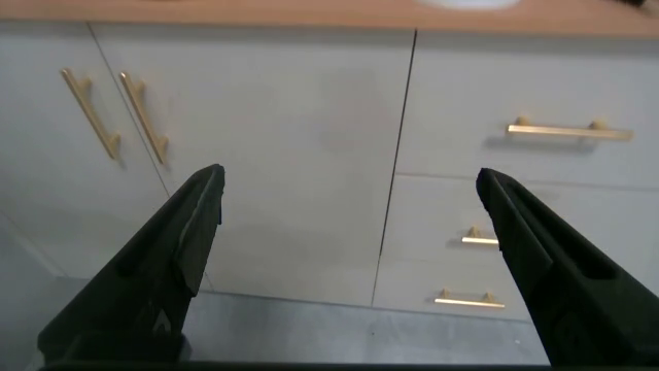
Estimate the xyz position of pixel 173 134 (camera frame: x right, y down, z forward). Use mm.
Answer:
(-215, -68, 469)

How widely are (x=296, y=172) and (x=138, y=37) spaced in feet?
0.818

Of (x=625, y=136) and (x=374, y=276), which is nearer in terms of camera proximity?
(x=625, y=136)

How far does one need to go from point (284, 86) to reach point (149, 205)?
0.350 meters

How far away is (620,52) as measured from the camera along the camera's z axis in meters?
0.337

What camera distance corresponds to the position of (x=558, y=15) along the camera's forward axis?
1.051 feet

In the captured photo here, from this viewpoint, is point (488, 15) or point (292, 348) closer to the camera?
point (488, 15)

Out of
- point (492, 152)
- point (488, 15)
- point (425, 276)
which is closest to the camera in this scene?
point (488, 15)

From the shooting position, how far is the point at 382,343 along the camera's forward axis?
781 millimetres

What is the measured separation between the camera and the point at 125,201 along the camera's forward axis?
22.88 inches

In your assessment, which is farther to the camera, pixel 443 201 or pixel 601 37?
pixel 443 201

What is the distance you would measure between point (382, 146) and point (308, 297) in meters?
0.437

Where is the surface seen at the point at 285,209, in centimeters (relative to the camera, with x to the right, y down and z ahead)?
(-6.9, 4.2, 55.0)

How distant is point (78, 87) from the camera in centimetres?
42.0

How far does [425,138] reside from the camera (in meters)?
0.429

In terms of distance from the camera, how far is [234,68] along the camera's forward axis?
15.36 inches

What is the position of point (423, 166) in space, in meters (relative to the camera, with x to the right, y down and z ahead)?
(0.129, -0.023, 0.460)

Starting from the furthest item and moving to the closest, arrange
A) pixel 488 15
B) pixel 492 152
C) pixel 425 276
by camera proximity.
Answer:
pixel 425 276
pixel 492 152
pixel 488 15

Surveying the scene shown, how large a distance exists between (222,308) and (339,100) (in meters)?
0.693

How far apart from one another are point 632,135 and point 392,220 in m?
0.310

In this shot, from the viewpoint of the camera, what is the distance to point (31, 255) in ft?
2.452

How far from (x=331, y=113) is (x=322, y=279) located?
15.32 inches

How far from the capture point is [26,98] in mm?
450
